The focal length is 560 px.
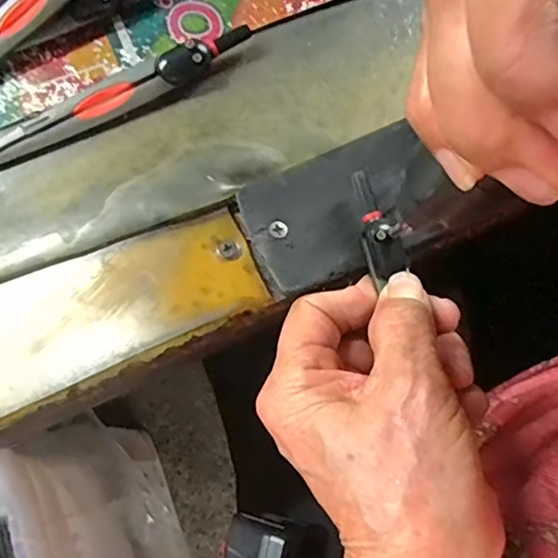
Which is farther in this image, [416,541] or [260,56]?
[260,56]

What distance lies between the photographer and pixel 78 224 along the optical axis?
22.8 cm

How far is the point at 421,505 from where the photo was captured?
14.9 centimetres

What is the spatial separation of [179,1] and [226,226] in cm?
11.0

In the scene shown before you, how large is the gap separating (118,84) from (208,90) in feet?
0.125

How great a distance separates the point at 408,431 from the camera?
16.0 centimetres

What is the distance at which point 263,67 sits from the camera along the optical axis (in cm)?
25.8

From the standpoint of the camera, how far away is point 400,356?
175mm

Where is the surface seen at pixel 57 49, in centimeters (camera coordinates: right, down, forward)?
(-9.8, -10.0, 25.6)

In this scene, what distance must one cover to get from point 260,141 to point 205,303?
7.3cm

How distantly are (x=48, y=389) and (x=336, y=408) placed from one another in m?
0.110

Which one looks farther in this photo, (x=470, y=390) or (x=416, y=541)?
(x=470, y=390)

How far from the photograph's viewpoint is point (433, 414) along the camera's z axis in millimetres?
161

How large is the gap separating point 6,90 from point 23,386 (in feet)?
0.432

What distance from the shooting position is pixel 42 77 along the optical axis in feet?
0.829

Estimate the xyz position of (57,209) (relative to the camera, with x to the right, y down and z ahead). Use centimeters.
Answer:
(-9.1, -2.8, 23.1)

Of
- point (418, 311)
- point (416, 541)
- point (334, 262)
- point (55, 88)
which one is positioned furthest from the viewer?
point (55, 88)

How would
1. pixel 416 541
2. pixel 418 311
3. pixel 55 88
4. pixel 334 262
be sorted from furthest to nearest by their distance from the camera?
pixel 55 88
pixel 334 262
pixel 418 311
pixel 416 541

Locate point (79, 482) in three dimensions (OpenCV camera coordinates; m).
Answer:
(-0.148, 0.151, 0.398)

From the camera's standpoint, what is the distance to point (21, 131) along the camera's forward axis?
9.32 inches

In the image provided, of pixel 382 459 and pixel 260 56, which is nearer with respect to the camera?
pixel 382 459

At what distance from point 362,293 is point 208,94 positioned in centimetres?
11.4

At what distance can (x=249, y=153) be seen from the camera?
24.0 cm
